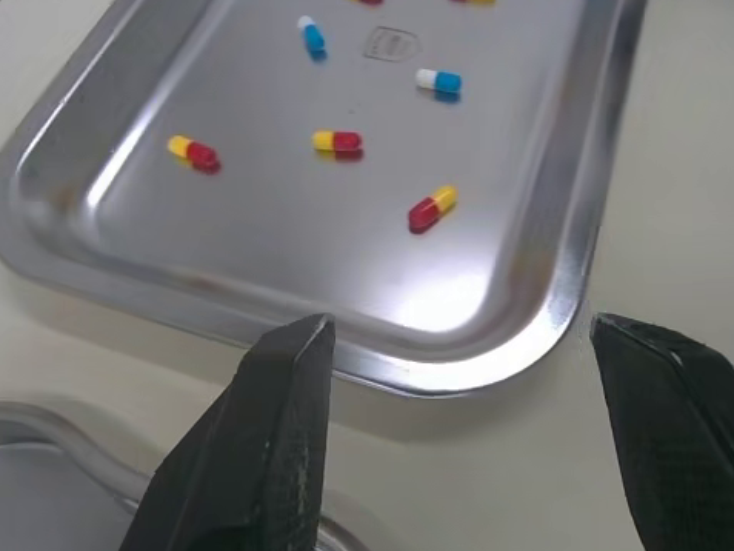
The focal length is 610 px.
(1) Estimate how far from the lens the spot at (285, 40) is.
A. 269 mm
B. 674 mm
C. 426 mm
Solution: A
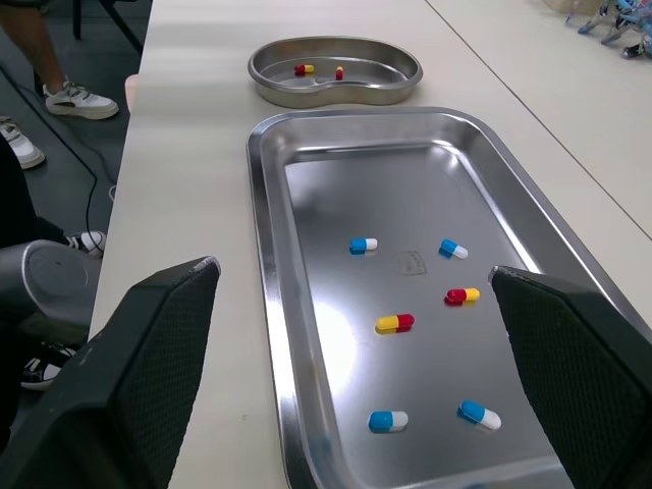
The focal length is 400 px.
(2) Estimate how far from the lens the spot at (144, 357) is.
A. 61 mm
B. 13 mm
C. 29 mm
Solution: A
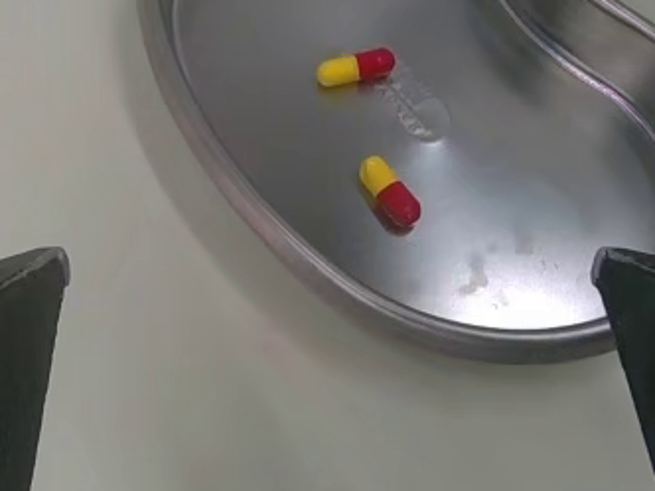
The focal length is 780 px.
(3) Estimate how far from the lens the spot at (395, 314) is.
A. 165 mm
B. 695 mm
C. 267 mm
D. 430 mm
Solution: A
